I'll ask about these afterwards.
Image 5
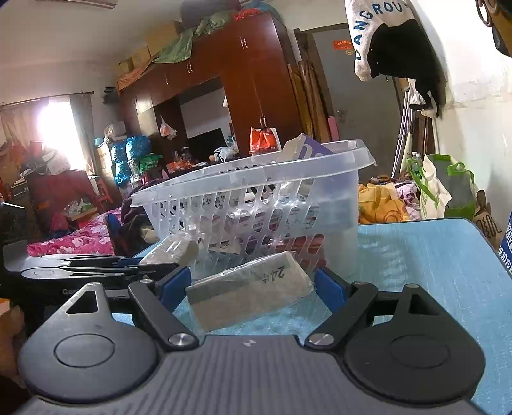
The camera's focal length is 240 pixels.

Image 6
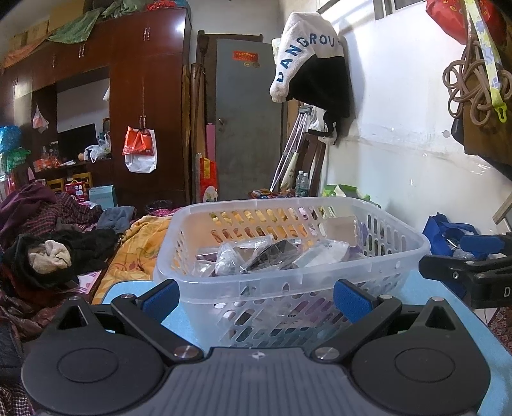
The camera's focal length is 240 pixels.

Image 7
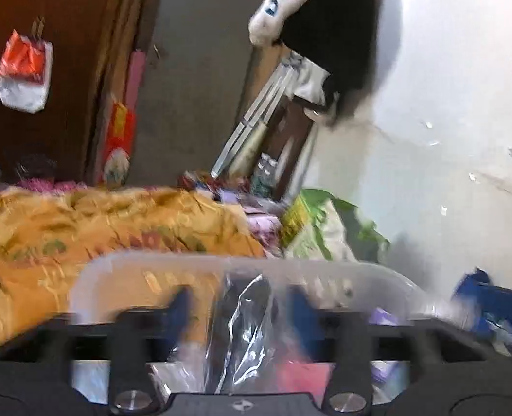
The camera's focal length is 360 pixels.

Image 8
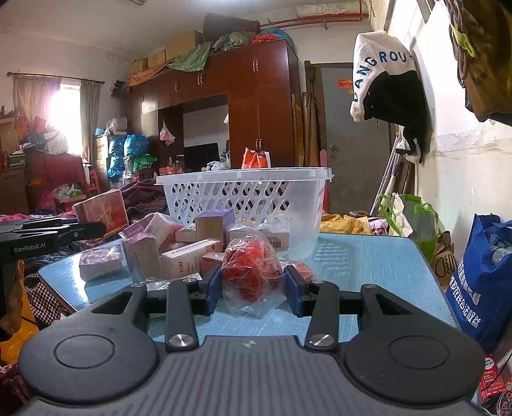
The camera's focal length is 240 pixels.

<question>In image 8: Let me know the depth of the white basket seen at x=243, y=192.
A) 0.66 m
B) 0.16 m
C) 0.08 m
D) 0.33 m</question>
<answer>D</answer>
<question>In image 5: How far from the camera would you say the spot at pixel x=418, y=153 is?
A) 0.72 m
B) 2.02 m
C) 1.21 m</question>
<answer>C</answer>
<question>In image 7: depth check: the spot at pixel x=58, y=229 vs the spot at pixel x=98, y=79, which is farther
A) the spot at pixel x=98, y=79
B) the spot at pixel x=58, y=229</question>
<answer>A</answer>
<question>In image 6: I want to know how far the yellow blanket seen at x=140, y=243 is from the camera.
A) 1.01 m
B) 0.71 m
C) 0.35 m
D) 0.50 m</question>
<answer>A</answer>
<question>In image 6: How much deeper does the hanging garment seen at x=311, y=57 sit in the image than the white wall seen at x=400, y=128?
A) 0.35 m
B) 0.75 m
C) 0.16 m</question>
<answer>C</answer>
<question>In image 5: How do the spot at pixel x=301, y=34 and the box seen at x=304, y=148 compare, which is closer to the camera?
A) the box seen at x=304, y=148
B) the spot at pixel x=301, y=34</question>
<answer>A</answer>
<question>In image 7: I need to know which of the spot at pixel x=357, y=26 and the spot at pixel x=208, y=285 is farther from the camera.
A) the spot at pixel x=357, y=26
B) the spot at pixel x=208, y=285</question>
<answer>A</answer>
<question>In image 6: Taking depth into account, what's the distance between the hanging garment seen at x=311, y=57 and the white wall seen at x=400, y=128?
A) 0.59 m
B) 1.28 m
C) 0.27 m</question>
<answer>A</answer>
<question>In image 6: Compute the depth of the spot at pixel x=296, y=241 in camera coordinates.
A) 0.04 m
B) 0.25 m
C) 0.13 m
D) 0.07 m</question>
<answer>B</answer>
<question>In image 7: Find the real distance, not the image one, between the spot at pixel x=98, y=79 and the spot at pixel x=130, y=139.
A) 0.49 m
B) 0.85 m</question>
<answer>A</answer>
